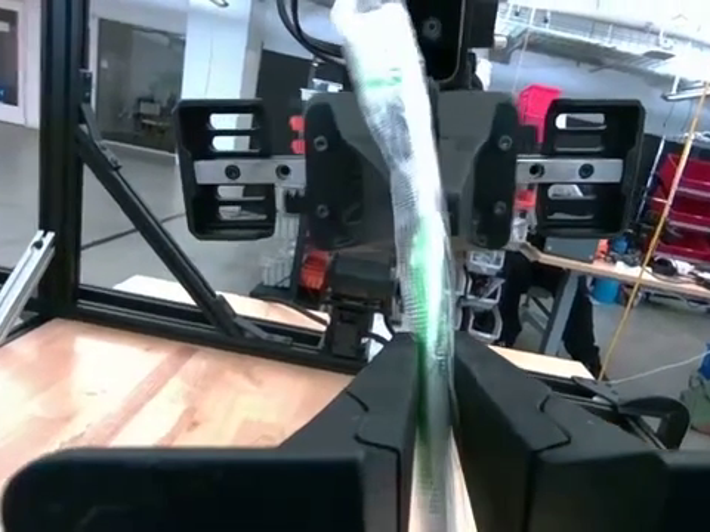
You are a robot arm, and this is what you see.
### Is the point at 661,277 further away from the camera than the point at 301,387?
Yes.

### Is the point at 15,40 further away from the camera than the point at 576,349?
Yes.

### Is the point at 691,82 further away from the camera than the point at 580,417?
Yes.

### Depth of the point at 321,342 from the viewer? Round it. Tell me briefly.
It's 0.6 meters away.

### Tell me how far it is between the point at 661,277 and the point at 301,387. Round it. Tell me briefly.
Around 2.1 meters, point to point.

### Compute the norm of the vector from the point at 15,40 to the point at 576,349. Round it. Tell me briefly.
Best guess: 5.3 meters.

